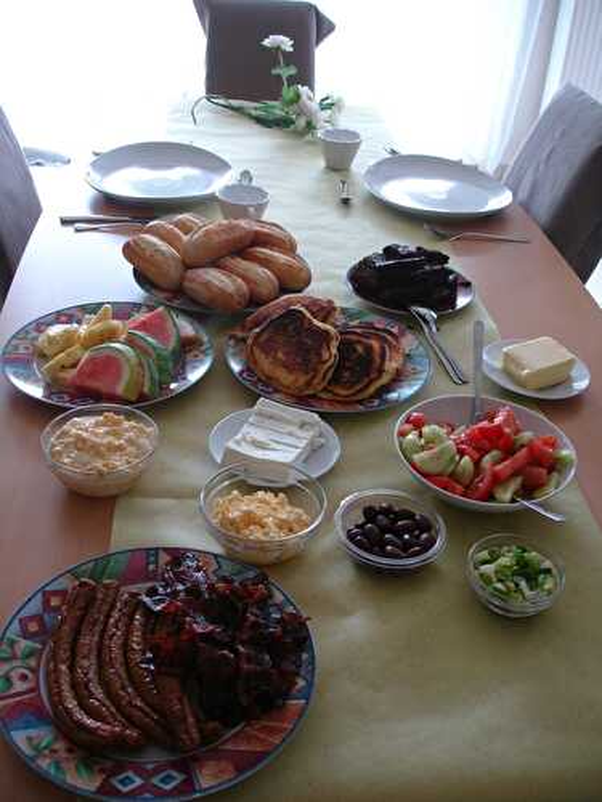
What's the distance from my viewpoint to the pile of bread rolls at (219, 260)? 175.1 centimeters
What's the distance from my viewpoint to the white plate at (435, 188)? 218.2 centimeters
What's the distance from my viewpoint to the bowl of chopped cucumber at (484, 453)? 141.6 centimeters
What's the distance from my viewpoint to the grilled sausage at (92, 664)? 117.7 centimeters
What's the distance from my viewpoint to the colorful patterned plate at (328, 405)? 153.5 centimeters
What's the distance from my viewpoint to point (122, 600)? 122.4 centimeters
